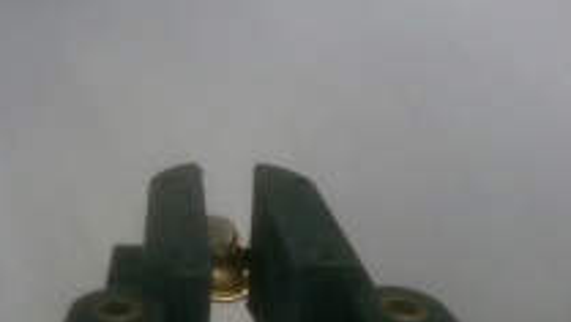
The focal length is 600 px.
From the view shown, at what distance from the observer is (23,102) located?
8.92 inches

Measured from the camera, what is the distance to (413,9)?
0.906 feet

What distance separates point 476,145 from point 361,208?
0.054 metres

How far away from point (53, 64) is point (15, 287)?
3.81 inches

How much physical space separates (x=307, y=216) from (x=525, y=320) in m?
0.156

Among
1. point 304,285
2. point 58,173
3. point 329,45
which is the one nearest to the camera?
point 304,285

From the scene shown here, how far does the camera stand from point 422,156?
240mm

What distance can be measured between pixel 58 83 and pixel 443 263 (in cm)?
16.2

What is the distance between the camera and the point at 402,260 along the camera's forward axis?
21.8 centimetres

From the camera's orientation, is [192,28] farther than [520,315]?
Yes

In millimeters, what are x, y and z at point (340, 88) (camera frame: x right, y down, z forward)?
(21, -29, 250)

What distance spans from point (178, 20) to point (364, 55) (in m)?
0.081

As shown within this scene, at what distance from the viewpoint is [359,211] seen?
22.5 centimetres

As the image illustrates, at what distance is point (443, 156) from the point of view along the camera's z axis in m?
0.241

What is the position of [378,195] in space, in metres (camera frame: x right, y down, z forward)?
(0.033, 0.013, 0.229)

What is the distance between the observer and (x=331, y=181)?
230 mm

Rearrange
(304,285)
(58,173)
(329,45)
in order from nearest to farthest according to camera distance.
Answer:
(304,285), (58,173), (329,45)

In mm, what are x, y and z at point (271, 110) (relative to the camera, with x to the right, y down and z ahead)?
(-6, -20, 241)

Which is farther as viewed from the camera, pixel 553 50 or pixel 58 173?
pixel 553 50

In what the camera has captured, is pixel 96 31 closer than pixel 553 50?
Yes

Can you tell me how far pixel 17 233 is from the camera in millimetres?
200

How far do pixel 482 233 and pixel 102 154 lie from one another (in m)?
0.142

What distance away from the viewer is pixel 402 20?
0.272 metres
